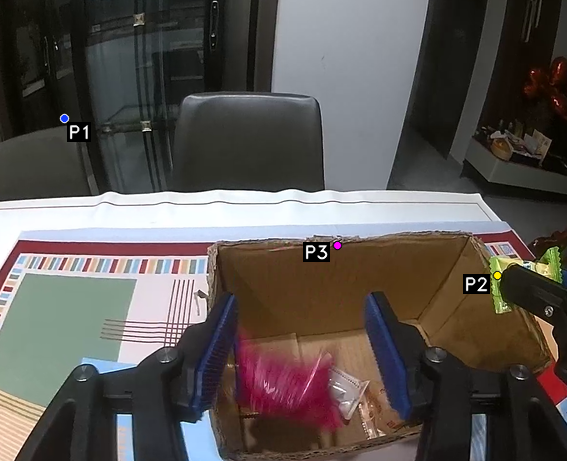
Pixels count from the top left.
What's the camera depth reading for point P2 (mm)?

Its depth is about 121 mm.

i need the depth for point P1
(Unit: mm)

Looks like 1178 mm.

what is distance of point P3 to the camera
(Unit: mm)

Looks like 221 mm.

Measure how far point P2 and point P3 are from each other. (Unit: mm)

I'd say 121 mm.

